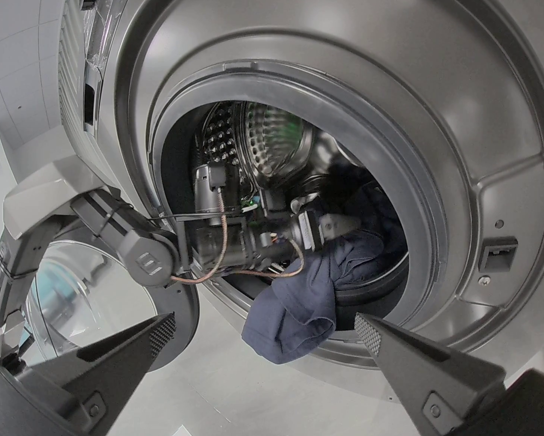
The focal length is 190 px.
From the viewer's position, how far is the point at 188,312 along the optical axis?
0.337 m

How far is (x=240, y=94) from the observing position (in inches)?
3.86

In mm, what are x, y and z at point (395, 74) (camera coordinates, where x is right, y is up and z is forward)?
(52, 59, 62)

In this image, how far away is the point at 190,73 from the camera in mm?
110

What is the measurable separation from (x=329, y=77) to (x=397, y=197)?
0.218 ft

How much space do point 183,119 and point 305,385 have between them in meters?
0.634

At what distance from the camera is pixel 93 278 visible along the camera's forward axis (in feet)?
0.837

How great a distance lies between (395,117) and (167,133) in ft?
0.568

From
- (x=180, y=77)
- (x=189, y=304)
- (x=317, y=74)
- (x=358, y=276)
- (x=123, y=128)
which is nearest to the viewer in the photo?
(x=317, y=74)

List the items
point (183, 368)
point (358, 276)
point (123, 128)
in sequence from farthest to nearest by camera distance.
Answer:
point (183, 368) > point (358, 276) > point (123, 128)

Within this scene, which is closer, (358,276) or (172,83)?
(172,83)

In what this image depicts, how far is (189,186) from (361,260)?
0.281 meters

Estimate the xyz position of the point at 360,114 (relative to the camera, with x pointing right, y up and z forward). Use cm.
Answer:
(4.0, 4.6, 7.7)

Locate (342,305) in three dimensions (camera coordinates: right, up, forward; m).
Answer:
(0.103, -0.126, 0.260)

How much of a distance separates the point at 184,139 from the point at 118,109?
0.305 ft

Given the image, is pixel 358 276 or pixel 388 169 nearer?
pixel 388 169

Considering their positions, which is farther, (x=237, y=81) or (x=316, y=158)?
(x=316, y=158)

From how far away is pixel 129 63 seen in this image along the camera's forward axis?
0.394 feet

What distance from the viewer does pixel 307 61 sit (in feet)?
0.250

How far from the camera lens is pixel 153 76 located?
125 millimetres

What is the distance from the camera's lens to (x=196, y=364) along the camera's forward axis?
60.5 centimetres

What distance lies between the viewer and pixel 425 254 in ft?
0.318

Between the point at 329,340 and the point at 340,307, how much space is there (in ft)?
0.162
